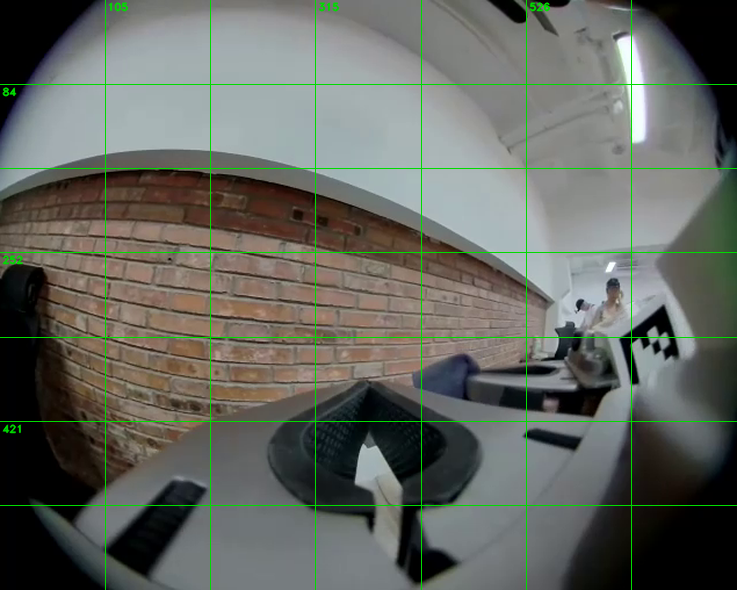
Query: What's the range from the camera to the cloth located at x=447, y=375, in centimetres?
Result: 15.9
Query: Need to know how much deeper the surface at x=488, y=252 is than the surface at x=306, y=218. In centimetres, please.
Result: 22.5
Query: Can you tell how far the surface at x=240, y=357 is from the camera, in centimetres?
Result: 39.8
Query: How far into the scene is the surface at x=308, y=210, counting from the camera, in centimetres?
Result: 49.2
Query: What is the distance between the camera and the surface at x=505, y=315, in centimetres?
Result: 108.0
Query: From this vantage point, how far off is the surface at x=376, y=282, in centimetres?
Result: 59.5
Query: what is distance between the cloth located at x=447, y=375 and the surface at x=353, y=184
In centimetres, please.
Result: 45.9
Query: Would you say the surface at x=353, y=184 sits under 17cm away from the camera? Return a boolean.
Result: False
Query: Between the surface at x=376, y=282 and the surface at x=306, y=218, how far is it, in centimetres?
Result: 30.4
